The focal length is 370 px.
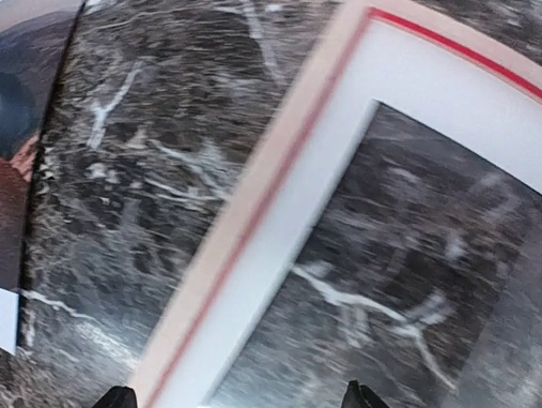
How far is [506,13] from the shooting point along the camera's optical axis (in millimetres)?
189

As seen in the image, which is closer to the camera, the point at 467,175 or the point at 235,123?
the point at 467,175

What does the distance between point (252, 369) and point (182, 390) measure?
0.042m

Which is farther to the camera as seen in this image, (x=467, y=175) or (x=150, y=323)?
(x=150, y=323)

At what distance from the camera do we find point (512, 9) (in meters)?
0.189

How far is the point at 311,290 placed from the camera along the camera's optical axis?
0.187m

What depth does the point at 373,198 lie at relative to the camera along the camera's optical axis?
0.189 meters

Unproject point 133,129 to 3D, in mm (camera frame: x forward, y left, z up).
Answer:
(225, 89, 50)

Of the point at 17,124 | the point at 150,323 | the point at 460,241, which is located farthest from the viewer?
the point at 17,124

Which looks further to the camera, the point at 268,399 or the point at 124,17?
the point at 124,17

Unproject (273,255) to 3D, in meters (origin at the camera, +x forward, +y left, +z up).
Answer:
(0.186, -0.001, -0.026)

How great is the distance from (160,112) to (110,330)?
142 mm

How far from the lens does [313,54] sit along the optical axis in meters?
0.190

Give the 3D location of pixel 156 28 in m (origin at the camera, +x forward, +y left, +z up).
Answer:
(0.236, 0.080, 0.128)

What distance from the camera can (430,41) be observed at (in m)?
0.185

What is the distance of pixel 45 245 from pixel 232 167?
14.8 cm

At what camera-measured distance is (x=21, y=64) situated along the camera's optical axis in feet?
0.839

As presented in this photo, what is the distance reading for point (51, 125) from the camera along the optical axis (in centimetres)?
24.2

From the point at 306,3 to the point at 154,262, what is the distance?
19.0 centimetres

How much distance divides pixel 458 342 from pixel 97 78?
0.948ft

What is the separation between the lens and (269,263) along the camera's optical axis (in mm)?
185

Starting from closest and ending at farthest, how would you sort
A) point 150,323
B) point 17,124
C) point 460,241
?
point 460,241 → point 150,323 → point 17,124
